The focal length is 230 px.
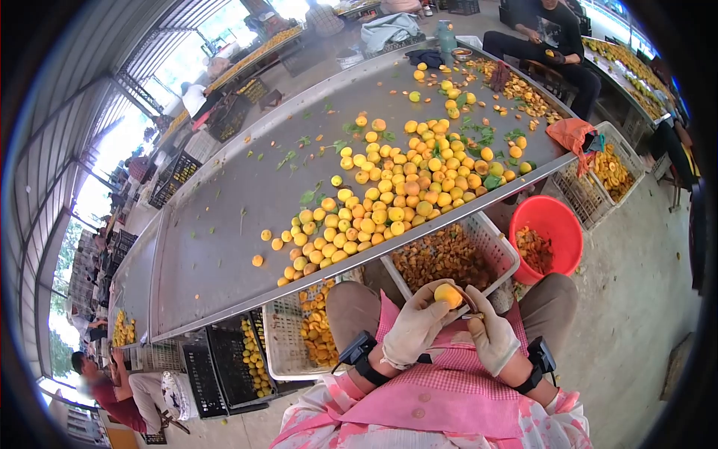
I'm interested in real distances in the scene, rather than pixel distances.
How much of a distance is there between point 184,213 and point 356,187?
3.908ft

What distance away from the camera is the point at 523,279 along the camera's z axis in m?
0.741

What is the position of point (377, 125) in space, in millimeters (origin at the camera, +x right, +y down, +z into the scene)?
(73, -403, 750)

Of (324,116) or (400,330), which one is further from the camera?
(324,116)

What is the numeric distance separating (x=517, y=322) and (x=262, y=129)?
143.2cm

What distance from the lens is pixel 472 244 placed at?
2.853 ft

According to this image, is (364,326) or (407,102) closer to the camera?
(364,326)

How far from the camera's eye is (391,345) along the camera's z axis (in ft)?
1.039

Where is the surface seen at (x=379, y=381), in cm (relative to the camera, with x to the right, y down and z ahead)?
(3.6, 22.9, 31.8)

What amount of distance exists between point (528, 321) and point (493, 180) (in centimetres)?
36.6

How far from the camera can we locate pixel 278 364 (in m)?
0.743

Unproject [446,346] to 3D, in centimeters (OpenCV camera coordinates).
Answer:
(18.8, 22.6, 42.0)

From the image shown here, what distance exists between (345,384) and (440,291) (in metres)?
0.214

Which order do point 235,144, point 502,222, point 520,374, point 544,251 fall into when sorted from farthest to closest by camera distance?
1. point 235,144
2. point 502,222
3. point 544,251
4. point 520,374

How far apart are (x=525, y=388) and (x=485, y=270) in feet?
2.083

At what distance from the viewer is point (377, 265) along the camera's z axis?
1018 millimetres

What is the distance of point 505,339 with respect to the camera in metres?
0.255

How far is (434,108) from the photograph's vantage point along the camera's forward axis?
743 mm

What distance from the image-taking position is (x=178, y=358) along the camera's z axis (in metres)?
1.317

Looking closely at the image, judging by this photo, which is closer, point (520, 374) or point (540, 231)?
point (520, 374)

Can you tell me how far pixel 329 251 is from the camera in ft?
2.048

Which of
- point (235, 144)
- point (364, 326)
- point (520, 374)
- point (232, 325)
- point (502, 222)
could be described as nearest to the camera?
point (520, 374)

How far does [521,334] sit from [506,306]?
38.3 cm
